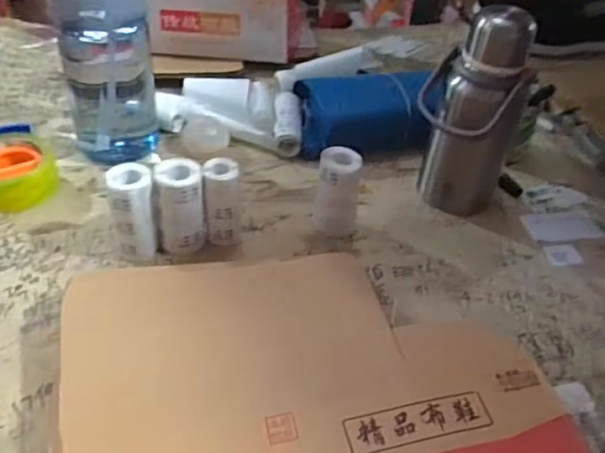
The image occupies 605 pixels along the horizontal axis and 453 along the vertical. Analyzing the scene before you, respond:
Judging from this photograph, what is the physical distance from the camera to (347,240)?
725 mm

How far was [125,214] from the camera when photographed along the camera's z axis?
62.8 cm

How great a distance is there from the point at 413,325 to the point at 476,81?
0.926 ft

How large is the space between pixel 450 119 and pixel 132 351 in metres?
0.439

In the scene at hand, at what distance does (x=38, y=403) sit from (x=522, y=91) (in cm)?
56.2

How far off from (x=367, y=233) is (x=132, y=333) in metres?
0.304

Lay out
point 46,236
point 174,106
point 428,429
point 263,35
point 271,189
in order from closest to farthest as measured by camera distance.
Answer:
point 428,429
point 46,236
point 271,189
point 174,106
point 263,35

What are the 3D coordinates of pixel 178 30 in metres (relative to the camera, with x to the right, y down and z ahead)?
(-0.215, -0.341, 1.045)

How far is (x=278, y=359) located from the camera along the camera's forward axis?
57.4 cm

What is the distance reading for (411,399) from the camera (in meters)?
0.525

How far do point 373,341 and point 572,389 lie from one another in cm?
21.7

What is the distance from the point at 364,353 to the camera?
1.838 ft

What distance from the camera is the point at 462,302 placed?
0.673 meters

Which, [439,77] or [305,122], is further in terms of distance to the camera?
[305,122]

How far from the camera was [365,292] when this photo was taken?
1.983 ft

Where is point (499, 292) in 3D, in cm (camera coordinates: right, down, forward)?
(22.6, 7.6, 69.3)

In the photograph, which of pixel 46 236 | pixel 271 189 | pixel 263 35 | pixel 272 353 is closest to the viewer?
pixel 272 353

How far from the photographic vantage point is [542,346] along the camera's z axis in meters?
0.647

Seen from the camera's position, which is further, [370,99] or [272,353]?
[370,99]

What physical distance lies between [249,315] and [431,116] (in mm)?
331

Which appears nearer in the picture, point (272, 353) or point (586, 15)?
point (272, 353)

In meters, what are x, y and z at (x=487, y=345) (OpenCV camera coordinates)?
(0.184, 0.118, 0.601)

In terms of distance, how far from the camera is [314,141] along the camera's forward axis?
0.843 meters
